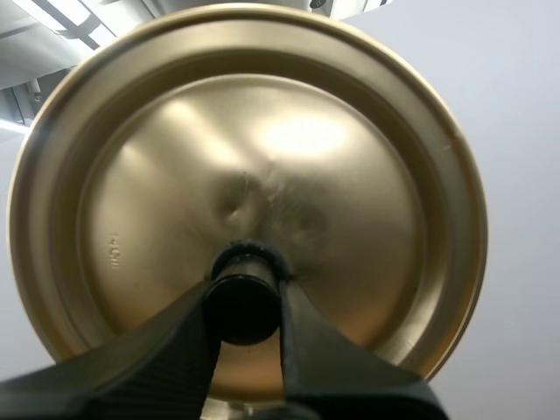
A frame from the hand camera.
So how far away from us is the point at (249, 140) in this picture in cm?

15.0cm from the camera.

So how far away from us is the point at (546, 174) in this picture in cm?

40.0cm from the camera.

So how far away from us is the point at (495, 184) in this picture in cm?

40.0cm from the camera.

So how far away from us is the point at (54, 19) in this picture in cm?

127.9cm from the camera.

So how far away from us is the point at (329, 171) in this picture in cm?

15.2cm from the camera.

So how far away from us is the point at (131, 139) in this picture in cm?

15.3cm from the camera.

From where this photo was taken, how far away is the point at (162, 225) in cm?

Estimated at 15.8cm.

dist the point at (329, 171) to the point at (131, 139) in cm?

9.0cm

